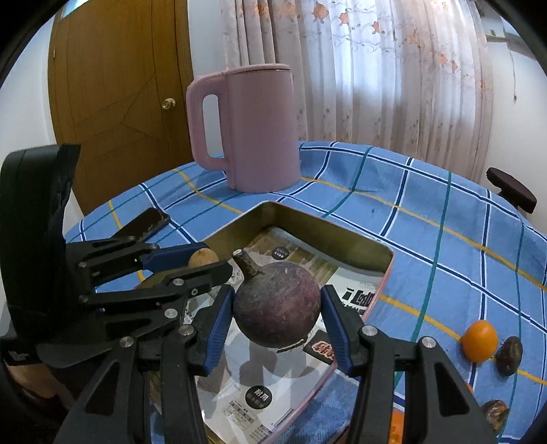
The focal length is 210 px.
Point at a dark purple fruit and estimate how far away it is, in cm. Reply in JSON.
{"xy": [278, 298], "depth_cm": 9.5}
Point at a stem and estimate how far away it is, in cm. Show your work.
Location: (242, 258)
Opposite edges: (239, 249), (254, 276)
Size in the image = sqrt((254 - 239)**2 + (276 - 249)**2) = 31 px
True size ~ 1.6 cm
Distance = focal length * true size / size in the image = 210 * 1.6 / 31 = 10.8 cm
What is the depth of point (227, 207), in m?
0.316
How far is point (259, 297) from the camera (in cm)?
9.6
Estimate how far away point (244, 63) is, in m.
0.631
